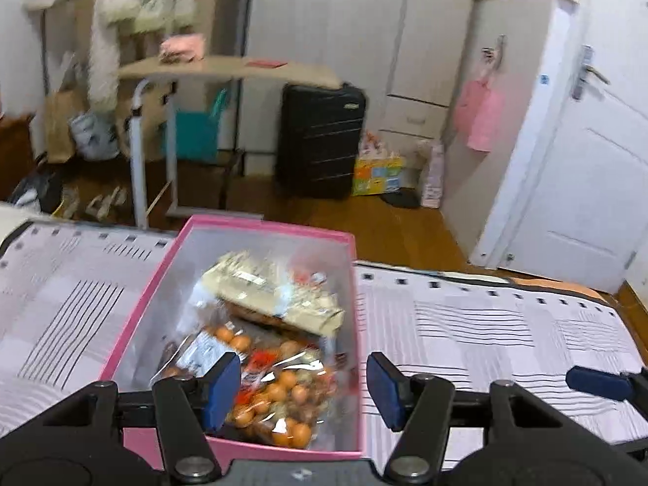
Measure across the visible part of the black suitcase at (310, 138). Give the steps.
Actual span ≈ 35.2 cm
Edges: (277, 135), (358, 143)
Span in the image = √((358 − 277)² + (143 − 135)²) = 81 px
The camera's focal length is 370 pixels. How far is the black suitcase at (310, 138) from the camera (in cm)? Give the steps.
Depth = focal length × actual span ÷ span in the image = 370 × 35.2 ÷ 81 = 160.8 cm
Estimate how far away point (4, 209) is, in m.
0.586
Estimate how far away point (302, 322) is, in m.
0.347
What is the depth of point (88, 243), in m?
0.537
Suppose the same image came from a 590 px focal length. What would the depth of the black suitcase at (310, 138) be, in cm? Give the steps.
Depth = focal length × actual span ÷ span in the image = 590 × 35.2 ÷ 81 = 256.4 cm
